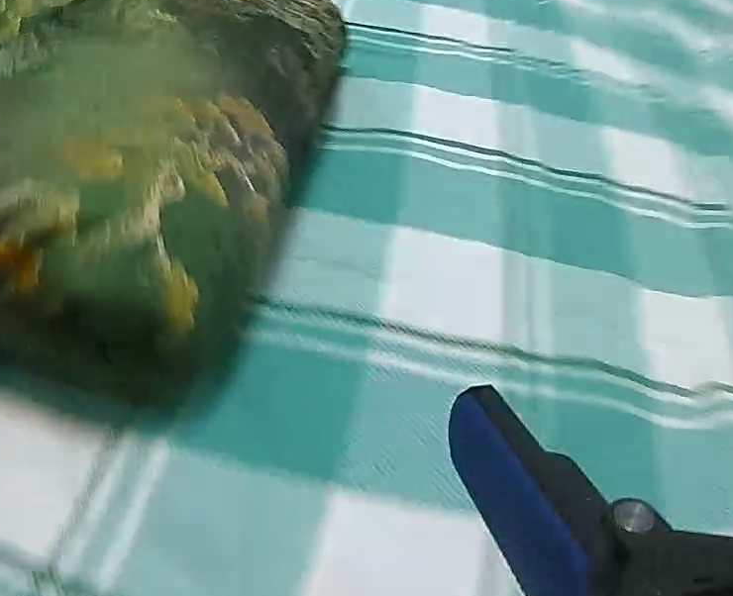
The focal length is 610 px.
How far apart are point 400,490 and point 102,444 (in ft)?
0.458

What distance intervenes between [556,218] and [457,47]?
0.765 feet

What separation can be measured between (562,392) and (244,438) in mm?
169

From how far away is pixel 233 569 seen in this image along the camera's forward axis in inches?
9.28

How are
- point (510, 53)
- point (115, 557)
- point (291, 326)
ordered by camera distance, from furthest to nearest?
point (510, 53) > point (291, 326) > point (115, 557)

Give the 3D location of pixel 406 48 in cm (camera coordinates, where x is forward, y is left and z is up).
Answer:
(53.5, -4.5, 22.9)

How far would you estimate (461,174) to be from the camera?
0.426 meters

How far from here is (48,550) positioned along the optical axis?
0.729 ft

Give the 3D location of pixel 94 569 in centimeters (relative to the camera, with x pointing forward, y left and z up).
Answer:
(22.2, 10.7, -12.0)

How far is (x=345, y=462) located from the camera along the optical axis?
277mm

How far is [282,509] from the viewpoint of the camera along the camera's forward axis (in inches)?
10.11

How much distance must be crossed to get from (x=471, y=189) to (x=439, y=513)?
23.1 cm

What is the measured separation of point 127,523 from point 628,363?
28.0cm

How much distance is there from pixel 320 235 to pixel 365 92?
0.569ft

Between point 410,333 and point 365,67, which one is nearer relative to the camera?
point 410,333

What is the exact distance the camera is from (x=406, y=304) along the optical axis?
342mm

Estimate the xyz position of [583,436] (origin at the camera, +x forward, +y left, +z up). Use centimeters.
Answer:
(30.2, -11.7, -7.4)

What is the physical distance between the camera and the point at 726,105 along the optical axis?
0.571 meters

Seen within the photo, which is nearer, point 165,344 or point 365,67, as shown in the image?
point 165,344

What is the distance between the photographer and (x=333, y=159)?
41.8 centimetres

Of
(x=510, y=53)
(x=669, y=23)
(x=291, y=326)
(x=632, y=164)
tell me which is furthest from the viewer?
(x=669, y=23)

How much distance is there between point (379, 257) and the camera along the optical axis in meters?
0.364

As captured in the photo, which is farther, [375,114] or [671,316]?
[375,114]
